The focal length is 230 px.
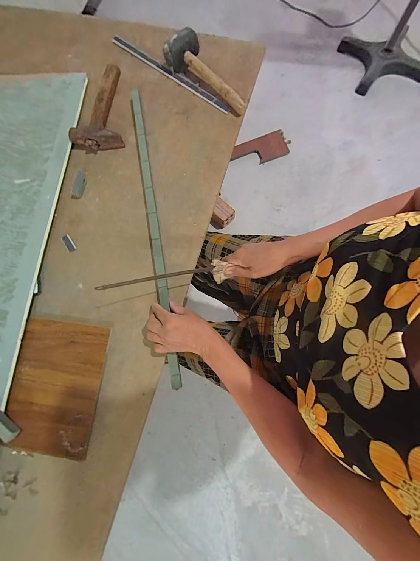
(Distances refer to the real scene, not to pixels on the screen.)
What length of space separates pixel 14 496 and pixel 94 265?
425 mm

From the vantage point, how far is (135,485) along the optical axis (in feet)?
2.797

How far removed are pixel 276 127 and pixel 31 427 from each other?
146.6cm

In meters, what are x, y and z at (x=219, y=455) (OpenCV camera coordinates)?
(0.035, 0.673, 0.866)

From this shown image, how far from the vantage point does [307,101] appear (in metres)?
1.173

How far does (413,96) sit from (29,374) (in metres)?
1.821

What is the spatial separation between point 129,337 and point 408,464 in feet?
1.382

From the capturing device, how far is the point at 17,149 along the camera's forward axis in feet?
1.752

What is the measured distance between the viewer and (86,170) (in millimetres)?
539

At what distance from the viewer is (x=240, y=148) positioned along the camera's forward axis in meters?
1.131

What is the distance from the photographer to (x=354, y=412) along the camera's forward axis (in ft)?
0.610

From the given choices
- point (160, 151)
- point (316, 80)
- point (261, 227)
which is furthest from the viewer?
point (316, 80)

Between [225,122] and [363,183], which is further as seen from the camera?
[363,183]

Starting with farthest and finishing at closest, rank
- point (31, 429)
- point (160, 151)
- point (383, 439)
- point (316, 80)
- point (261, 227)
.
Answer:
1. point (316, 80)
2. point (261, 227)
3. point (160, 151)
4. point (31, 429)
5. point (383, 439)

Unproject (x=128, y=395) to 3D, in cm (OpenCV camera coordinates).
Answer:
(-15.4, 21.7, 42.6)

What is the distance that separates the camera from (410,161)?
1.041 metres

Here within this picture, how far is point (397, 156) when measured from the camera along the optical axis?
3.478 feet

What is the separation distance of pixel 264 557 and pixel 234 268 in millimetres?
1061

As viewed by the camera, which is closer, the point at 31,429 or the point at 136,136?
the point at 31,429

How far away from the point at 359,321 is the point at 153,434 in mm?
959

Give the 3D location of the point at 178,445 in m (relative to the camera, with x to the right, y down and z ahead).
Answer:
(-0.122, 0.638, 0.870)

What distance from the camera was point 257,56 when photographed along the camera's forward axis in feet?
1.996

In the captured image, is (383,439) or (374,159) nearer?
(383,439)
